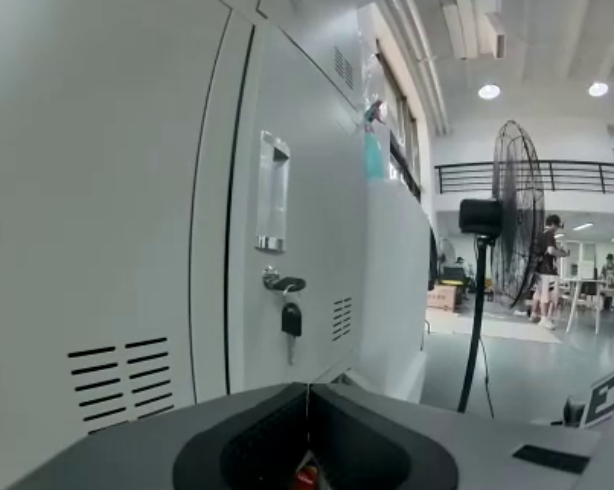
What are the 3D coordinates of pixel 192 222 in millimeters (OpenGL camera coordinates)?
(-87, 18, -166)

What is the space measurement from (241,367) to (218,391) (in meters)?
0.034

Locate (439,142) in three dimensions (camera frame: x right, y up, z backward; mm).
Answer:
(3424, 2751, -5330)

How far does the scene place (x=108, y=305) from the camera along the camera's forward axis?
11.3 cm

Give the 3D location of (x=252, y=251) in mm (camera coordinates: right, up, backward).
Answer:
(-46, -5, -189)

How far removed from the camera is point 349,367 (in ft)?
1.238

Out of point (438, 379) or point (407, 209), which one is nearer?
point (407, 209)

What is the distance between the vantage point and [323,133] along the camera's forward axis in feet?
0.996

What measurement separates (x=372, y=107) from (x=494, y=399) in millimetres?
1954

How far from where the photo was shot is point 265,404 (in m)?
0.078

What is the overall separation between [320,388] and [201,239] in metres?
0.138

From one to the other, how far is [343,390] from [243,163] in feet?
0.605

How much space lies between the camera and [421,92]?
166.57 inches

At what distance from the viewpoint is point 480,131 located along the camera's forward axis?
15.260 ft

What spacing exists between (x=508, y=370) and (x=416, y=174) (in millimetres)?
4183

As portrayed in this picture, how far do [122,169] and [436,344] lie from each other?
2826mm

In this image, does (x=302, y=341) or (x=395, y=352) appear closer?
(x=302, y=341)

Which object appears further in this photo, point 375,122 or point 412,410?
point 375,122

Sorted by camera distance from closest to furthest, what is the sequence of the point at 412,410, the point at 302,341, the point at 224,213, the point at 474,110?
the point at 412,410 → the point at 224,213 → the point at 302,341 → the point at 474,110

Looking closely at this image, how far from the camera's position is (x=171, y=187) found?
5.93 inches

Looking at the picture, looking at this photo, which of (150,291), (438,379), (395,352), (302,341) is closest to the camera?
(150,291)

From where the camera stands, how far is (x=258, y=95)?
20.0 centimetres

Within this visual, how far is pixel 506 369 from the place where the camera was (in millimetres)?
1503
